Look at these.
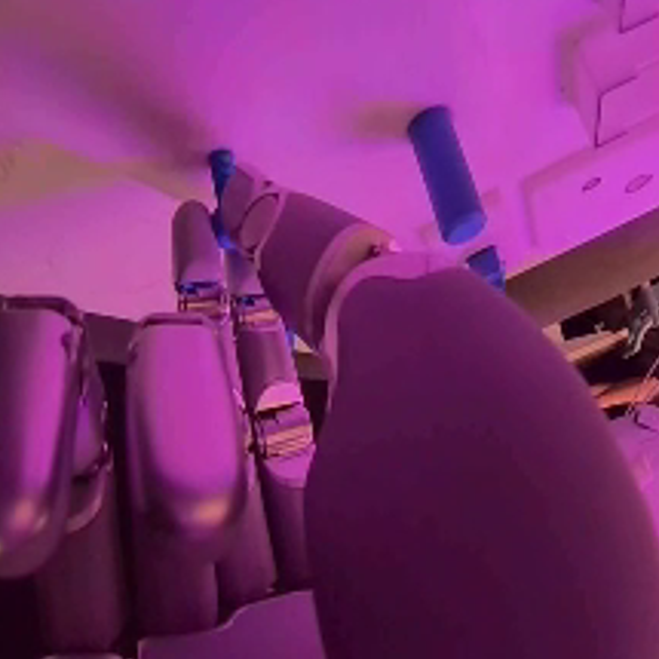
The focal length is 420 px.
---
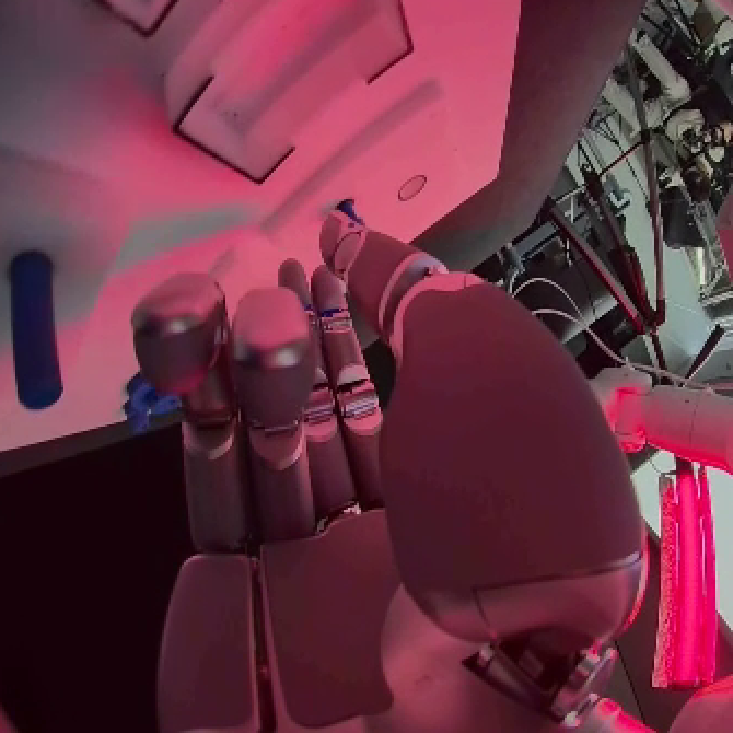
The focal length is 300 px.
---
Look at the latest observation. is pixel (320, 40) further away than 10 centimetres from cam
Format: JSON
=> {"estimate": false}
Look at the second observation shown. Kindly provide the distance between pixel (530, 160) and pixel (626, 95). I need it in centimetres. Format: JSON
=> {"estimate_cm": 274}
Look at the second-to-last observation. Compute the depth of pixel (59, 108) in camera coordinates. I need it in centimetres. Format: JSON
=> {"estimate_cm": 10}
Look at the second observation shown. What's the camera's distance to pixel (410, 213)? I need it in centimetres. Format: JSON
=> {"estimate_cm": 22}
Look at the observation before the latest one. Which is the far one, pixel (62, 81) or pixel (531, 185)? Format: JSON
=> {"estimate": "pixel (531, 185)"}
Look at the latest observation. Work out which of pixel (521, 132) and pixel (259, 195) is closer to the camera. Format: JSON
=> {"estimate": "pixel (259, 195)"}
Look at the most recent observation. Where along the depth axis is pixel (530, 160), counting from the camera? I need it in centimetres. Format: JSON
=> {"estimate_cm": 26}
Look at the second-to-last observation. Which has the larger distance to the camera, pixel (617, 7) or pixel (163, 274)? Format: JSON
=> {"estimate": "pixel (163, 274)"}
